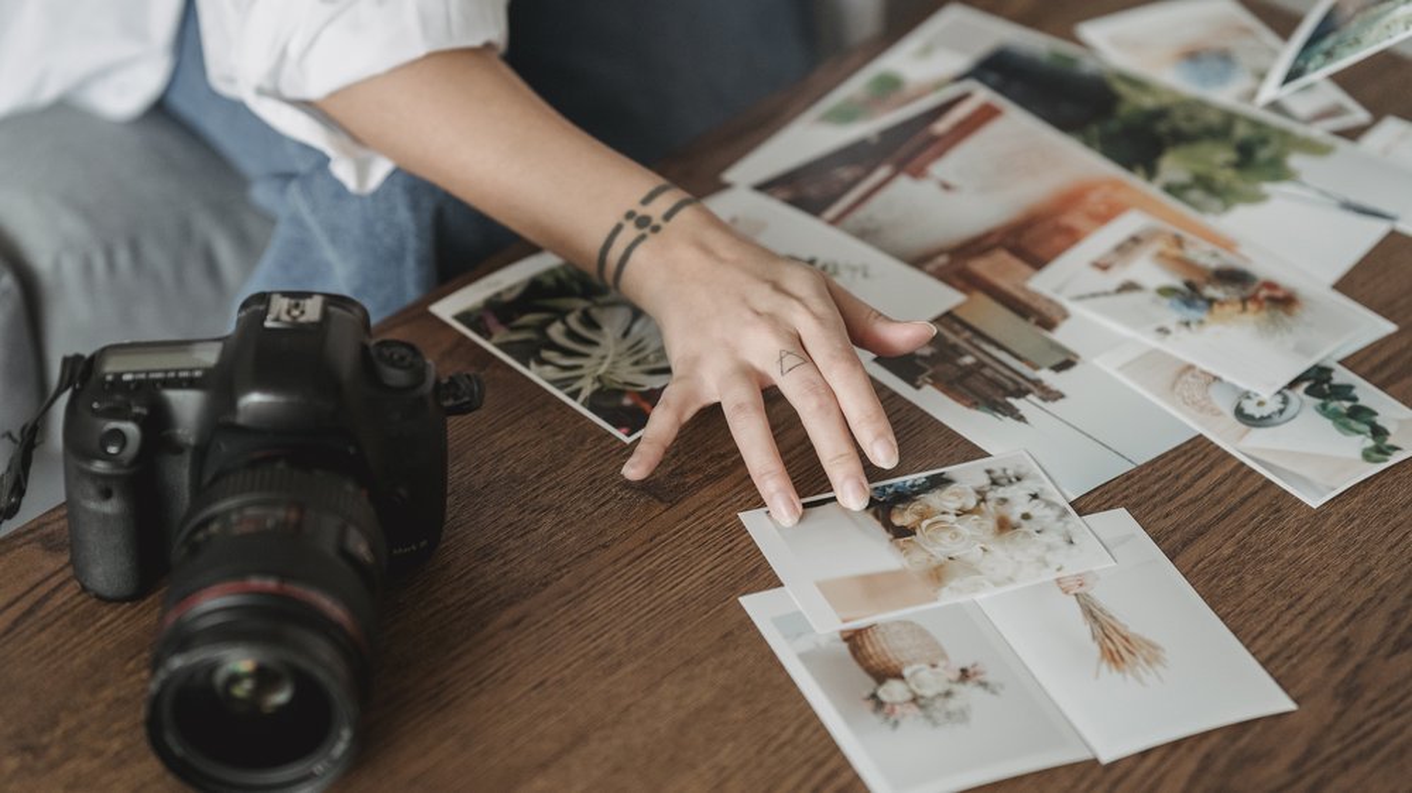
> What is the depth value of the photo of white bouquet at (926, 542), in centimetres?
84.4 centimetres
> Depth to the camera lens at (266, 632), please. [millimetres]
695 millimetres
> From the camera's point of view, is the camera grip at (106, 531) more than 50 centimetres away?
yes
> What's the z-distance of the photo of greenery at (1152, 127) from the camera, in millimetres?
1135 millimetres
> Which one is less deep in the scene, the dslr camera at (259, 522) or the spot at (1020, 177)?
the dslr camera at (259, 522)
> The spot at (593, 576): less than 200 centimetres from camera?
yes
